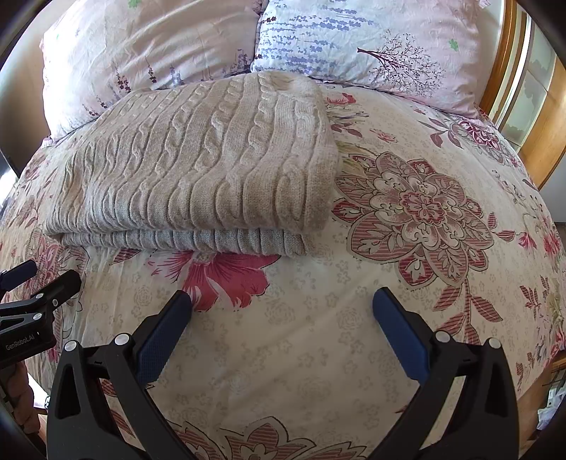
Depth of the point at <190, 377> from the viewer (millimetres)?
81 mm.
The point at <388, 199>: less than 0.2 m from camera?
Yes.
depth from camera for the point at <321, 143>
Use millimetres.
97 mm.
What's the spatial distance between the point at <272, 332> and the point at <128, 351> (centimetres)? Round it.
6 cm.
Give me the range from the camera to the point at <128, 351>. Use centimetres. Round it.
5 cm.
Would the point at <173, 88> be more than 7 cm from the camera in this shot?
Yes.
